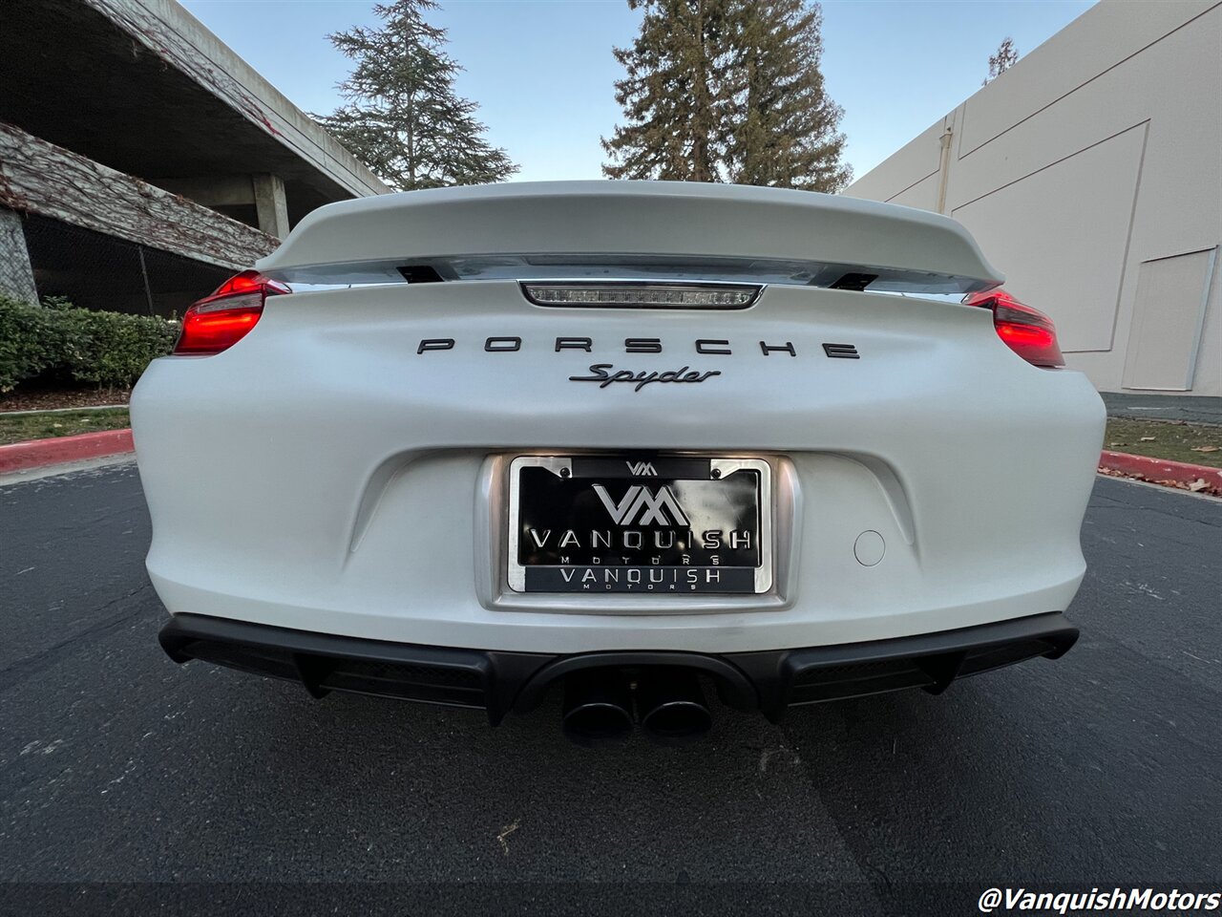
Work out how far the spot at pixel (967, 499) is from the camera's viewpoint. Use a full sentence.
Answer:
The spot at pixel (967, 499) is at a depth of 103.5 cm.
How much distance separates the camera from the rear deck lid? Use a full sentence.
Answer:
As far as I can tell, the rear deck lid is 107.6 cm from the camera.
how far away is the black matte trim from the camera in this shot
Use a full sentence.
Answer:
The black matte trim has a depth from the camera of 97.4 cm.
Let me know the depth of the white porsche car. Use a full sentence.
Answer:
In this image, the depth of the white porsche car is roughly 99.2 cm.
